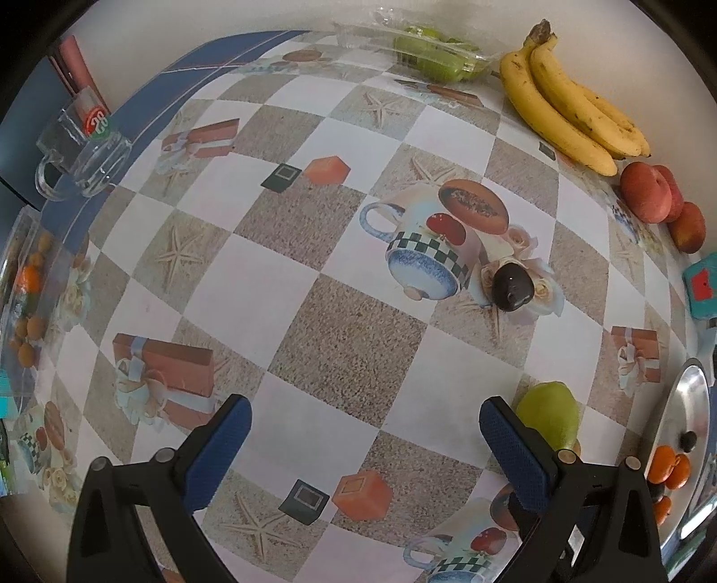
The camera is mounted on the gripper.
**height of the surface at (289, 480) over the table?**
0.0 cm

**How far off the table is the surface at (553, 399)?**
3.1 cm

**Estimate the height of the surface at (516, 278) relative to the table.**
1.9 cm

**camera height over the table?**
14.1 cm

